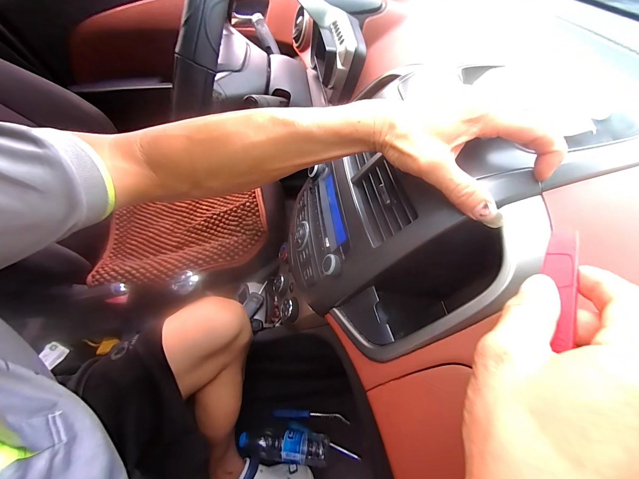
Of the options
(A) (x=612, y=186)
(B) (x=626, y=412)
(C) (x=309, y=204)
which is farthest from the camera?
(C) (x=309, y=204)

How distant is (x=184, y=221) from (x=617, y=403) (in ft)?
2.764

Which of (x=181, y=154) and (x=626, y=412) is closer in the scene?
(x=626, y=412)

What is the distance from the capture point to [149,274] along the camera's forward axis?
0.642 meters

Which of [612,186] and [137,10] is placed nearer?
[612,186]

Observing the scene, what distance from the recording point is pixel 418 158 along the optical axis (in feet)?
0.733

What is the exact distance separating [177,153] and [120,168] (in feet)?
0.158

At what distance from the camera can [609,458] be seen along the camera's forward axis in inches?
3.79

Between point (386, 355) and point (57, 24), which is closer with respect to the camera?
point (386, 355)

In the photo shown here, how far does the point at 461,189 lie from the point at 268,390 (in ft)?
2.329

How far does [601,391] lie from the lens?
0.103 meters

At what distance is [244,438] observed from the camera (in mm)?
671

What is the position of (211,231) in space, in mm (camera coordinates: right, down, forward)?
(-281, -22, 732)

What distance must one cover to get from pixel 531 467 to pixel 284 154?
0.853 ft

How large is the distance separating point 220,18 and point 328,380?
0.731 meters

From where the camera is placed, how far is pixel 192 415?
0.479 m

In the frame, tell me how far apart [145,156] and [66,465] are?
265 millimetres

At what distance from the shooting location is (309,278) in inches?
15.05

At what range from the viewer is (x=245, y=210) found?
29.11 inches

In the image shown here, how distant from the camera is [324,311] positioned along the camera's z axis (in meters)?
0.365

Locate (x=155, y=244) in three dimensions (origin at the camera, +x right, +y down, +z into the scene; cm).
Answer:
(-45.0, 1.3, 76.7)

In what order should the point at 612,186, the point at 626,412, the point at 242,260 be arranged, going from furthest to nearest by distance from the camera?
the point at 242,260, the point at 612,186, the point at 626,412

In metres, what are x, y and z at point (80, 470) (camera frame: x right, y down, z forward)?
(-0.199, 0.193, 0.233)
